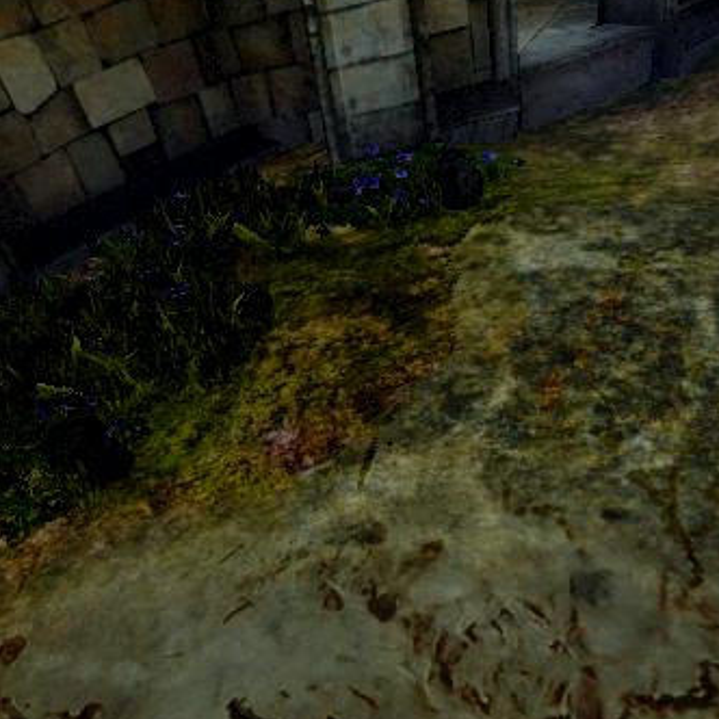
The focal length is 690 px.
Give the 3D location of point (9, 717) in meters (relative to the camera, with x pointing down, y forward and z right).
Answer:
(1.38, 2.46, -1.34)

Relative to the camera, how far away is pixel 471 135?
710cm

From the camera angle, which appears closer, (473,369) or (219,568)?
(219,568)

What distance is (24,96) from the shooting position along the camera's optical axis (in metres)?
6.01

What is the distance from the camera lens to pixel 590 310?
3.98 m

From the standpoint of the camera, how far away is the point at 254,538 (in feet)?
9.86

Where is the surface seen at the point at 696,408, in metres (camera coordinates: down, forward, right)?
(0.25, 3.18, 1.53)

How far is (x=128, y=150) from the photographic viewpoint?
6.69 m

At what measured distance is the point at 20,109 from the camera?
236 inches

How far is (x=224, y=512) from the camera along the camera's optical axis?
3177 millimetres

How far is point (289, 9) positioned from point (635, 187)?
3.58 metres

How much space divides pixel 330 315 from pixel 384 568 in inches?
82.4

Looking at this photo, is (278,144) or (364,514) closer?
(364,514)

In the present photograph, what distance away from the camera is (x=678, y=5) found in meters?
7.75

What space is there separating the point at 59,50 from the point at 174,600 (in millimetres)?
5173

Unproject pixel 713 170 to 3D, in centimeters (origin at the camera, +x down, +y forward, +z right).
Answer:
(-138, 559, 268)

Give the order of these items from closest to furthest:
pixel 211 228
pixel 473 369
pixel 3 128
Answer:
pixel 473 369, pixel 211 228, pixel 3 128

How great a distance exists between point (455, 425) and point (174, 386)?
1.73 meters

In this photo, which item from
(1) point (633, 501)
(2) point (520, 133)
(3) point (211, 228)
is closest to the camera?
(1) point (633, 501)

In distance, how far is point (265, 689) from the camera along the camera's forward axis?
2371mm

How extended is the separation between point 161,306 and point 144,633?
2516 mm

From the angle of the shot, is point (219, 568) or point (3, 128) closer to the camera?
point (219, 568)

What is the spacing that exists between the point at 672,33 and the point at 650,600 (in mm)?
6858
